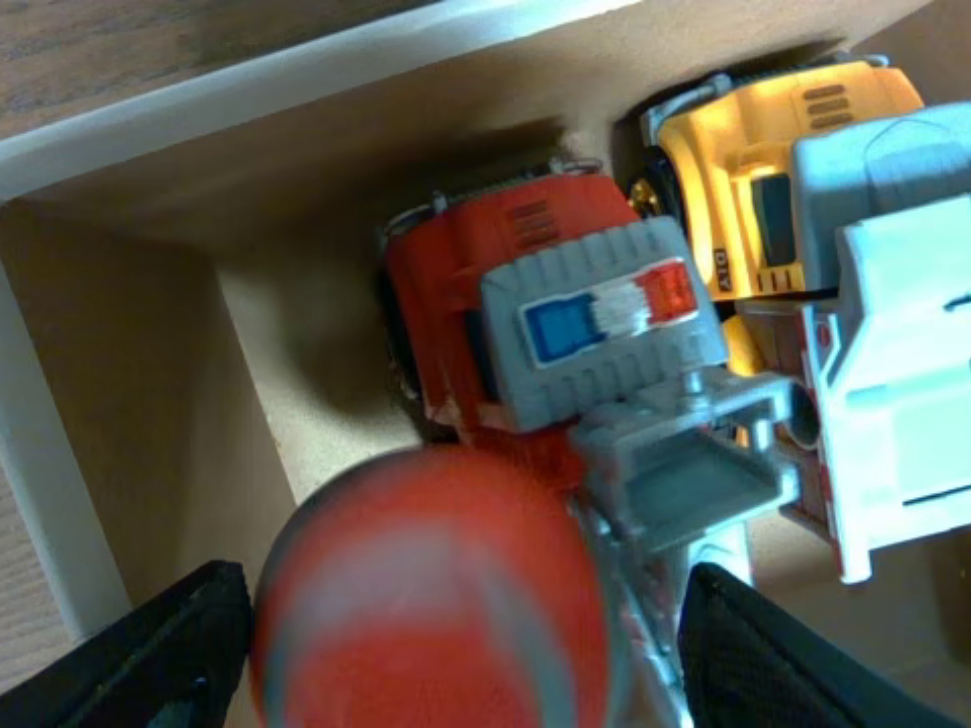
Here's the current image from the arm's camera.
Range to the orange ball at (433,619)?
From the lens, the orange ball at (433,619) is about 8.1 cm away.

